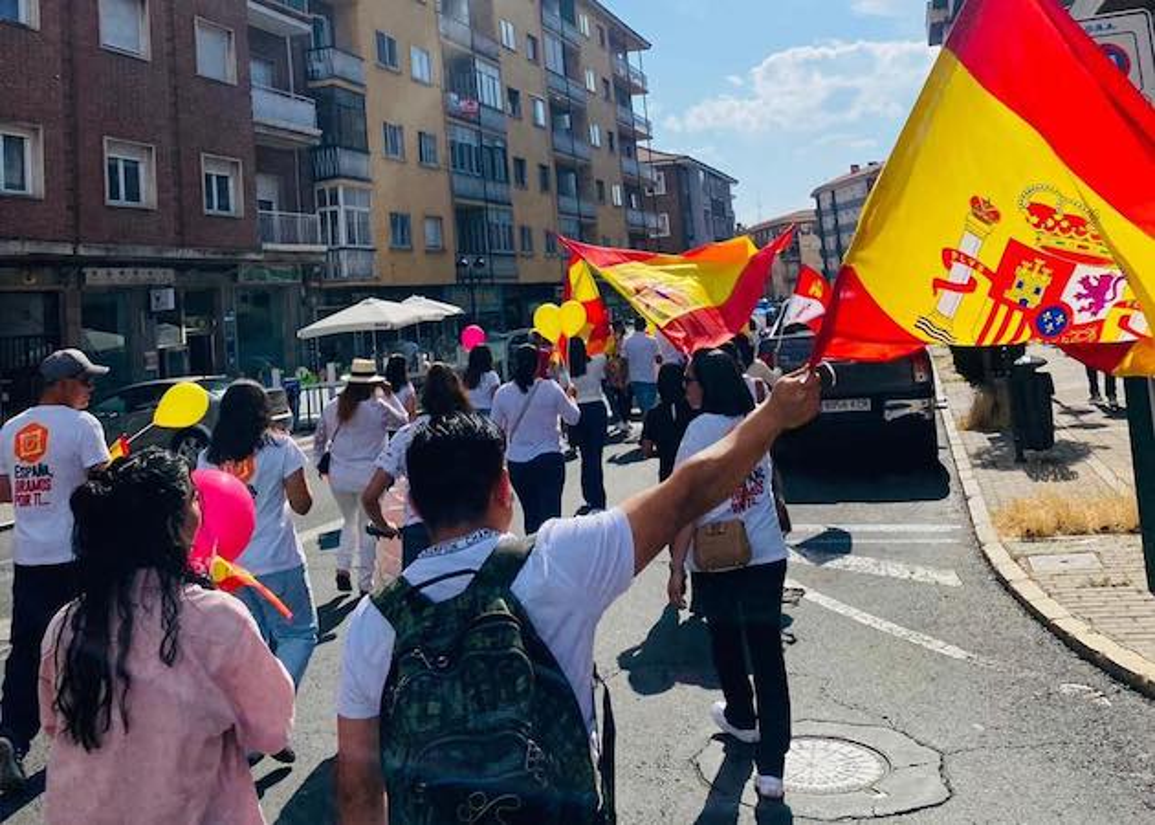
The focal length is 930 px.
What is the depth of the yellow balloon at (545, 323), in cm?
985.2
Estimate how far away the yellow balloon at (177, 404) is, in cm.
394.1
